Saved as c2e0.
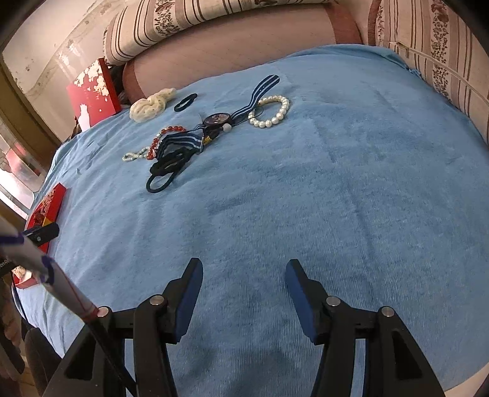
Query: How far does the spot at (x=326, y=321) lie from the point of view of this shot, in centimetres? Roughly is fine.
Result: 6 centimetres
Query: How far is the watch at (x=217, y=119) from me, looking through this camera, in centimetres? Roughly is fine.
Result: 27 centimetres
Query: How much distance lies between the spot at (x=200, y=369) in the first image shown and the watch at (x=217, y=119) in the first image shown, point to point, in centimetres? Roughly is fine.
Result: 29 centimetres
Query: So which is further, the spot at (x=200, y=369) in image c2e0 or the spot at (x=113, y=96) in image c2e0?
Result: The spot at (x=113, y=96) in image c2e0
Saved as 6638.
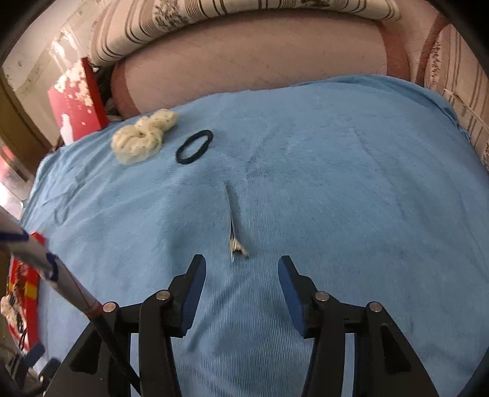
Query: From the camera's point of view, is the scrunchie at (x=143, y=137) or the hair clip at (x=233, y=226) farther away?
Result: The scrunchie
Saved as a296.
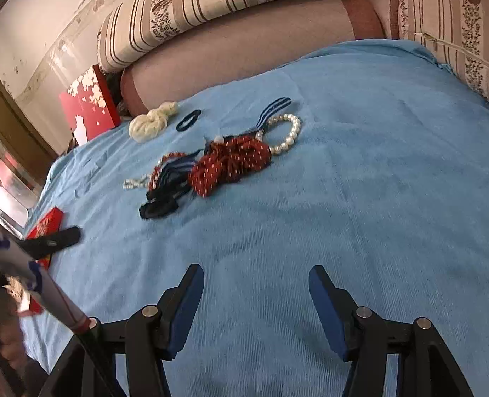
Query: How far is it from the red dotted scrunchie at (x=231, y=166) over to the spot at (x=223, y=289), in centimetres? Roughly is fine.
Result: 13 centimetres
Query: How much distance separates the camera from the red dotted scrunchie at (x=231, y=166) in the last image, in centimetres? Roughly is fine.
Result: 23 centimetres
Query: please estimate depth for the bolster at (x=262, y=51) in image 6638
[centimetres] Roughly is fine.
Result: 27 centimetres
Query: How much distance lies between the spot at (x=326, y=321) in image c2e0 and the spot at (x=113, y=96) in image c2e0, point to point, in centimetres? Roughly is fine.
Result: 77 centimetres
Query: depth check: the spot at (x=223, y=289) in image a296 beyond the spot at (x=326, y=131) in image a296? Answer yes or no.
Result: No
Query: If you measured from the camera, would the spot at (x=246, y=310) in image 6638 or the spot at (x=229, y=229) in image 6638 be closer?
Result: The spot at (x=246, y=310) in image 6638
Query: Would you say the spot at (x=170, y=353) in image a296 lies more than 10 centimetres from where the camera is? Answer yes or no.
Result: No
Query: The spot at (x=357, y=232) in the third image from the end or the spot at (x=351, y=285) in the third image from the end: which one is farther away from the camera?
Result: The spot at (x=357, y=232) in the third image from the end
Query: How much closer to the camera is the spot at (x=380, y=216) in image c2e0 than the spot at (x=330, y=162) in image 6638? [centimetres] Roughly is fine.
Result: 5 centimetres
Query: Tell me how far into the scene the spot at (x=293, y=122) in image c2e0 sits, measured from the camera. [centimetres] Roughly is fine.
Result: 23 centimetres
